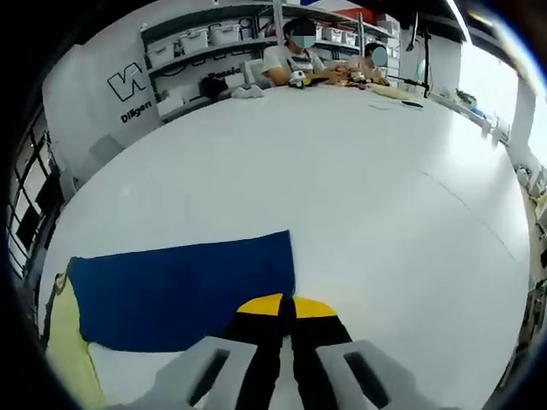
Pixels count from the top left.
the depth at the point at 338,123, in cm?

33.9 centimeters

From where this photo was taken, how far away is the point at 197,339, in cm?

10.0 centimeters

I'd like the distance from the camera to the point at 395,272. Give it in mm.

124 millimeters

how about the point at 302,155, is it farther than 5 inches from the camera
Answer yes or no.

yes

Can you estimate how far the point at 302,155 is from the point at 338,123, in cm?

16.4 centimeters

